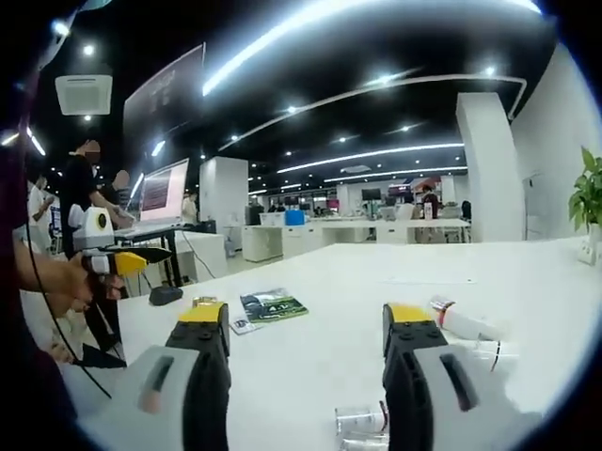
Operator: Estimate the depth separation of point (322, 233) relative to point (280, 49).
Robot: Close to 1.02 m.
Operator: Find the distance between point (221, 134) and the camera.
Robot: About 3.81 m from the camera.
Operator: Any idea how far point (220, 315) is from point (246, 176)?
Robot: Close to 5.41 m.
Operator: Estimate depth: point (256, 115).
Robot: Roughly 3.22 m.
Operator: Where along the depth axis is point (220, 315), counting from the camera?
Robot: 0.09 m from the camera.
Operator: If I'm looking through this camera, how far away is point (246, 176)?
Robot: The depth is 5.13 m.
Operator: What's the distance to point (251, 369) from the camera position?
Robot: Somewhere near 0.19 m.
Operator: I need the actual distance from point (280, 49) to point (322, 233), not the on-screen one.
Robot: 2.52 m
